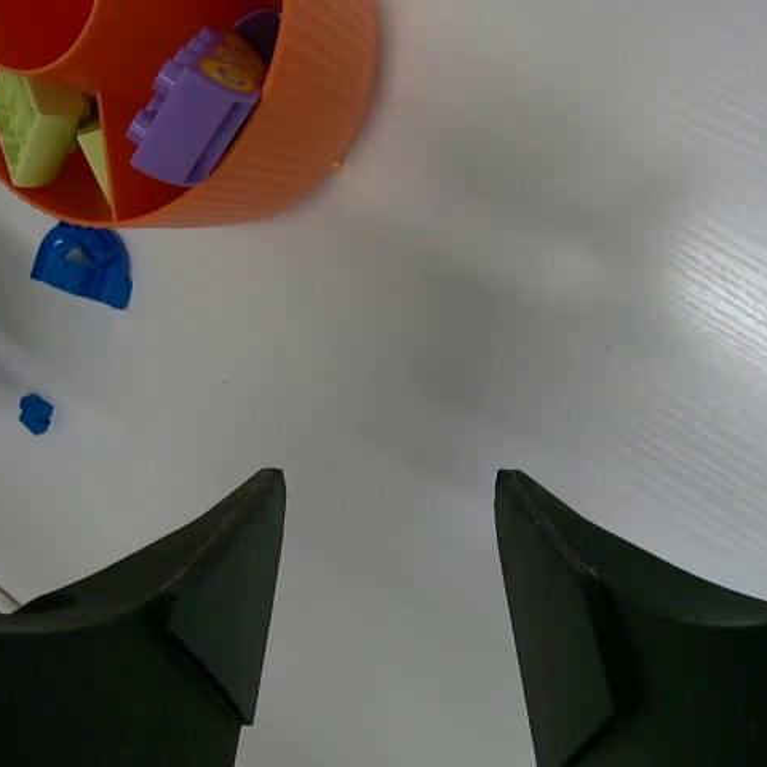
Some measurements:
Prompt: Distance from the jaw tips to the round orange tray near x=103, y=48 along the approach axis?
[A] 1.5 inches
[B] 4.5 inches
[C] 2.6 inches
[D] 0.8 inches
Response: B

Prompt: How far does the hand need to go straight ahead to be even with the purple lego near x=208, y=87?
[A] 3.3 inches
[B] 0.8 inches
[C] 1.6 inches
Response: A

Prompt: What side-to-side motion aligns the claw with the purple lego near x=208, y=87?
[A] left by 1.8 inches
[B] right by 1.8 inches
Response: A

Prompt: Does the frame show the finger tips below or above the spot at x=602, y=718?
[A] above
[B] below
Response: A

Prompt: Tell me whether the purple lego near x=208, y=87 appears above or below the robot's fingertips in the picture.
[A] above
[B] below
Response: A

